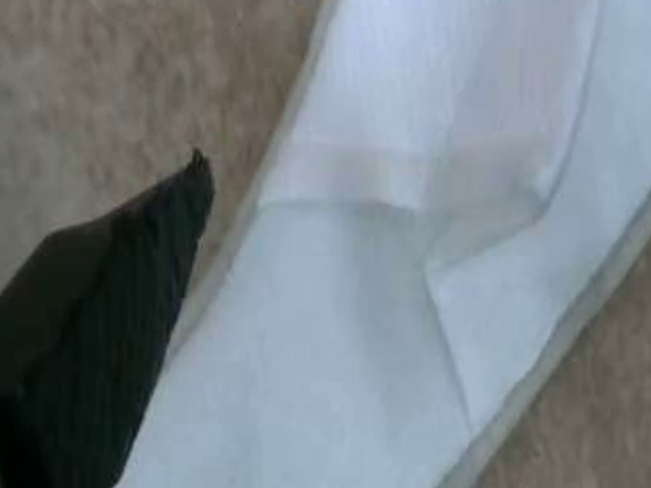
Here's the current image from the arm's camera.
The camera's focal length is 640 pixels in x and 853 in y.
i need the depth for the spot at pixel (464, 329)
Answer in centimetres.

The depth is 15.6 cm.

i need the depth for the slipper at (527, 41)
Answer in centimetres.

The depth is 14.5 cm.

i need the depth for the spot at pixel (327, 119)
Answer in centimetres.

The depth is 16.6 cm.

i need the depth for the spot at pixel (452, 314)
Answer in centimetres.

The depth is 15.6 cm.

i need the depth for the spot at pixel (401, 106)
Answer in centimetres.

The depth is 15.6 cm.

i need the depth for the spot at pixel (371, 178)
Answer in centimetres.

The depth is 16.0 cm.

